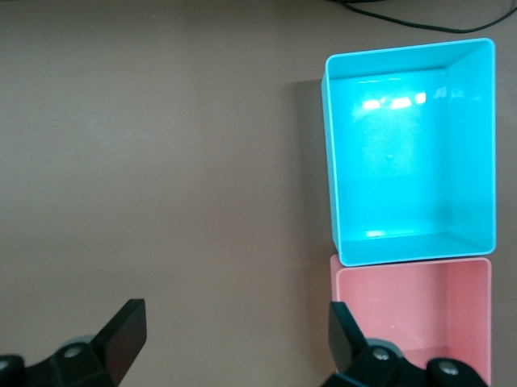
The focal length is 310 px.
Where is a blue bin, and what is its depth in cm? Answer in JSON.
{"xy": [409, 110], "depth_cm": 55.5}
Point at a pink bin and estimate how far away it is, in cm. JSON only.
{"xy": [424, 306], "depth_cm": 59.1}
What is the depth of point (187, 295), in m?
0.605
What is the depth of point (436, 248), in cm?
50.3
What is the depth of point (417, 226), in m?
0.577
